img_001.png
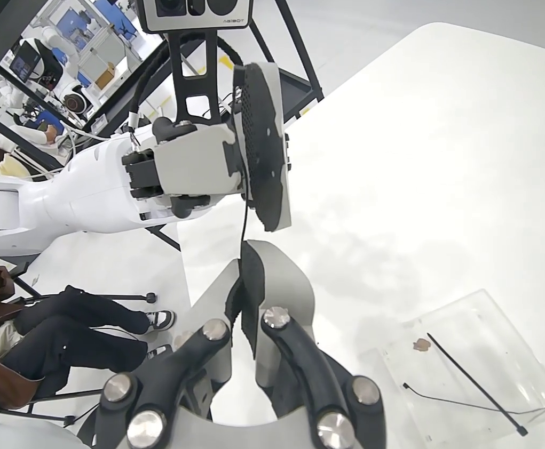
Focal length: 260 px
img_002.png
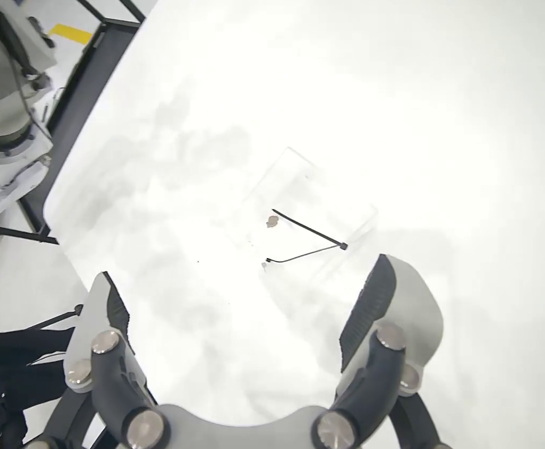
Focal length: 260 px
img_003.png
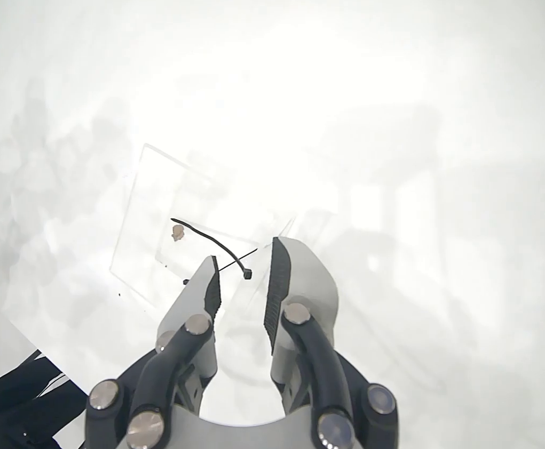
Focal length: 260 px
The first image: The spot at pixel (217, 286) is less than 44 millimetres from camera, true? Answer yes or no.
No.
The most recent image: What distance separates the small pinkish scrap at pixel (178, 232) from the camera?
About 199 millimetres.
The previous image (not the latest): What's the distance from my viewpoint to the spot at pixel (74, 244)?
375 millimetres.
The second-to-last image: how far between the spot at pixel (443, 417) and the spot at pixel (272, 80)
Straight line: 348 millimetres.
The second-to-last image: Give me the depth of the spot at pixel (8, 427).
It's about 657 millimetres away.
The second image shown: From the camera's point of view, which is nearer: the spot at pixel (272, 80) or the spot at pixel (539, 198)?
The spot at pixel (539, 198) is nearer the lens.
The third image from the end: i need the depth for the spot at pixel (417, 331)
Maybe 241 millimetres.
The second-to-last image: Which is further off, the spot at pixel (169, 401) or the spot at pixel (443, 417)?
The more distant is the spot at pixel (169, 401).
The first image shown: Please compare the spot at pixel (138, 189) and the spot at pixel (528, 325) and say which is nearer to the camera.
The spot at pixel (138, 189) is closer to the camera.
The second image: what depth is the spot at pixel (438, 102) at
Roughly 229 millimetres.
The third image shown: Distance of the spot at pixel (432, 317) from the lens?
151 millimetres.
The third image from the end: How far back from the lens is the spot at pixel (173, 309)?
Roughly 1137 millimetres.
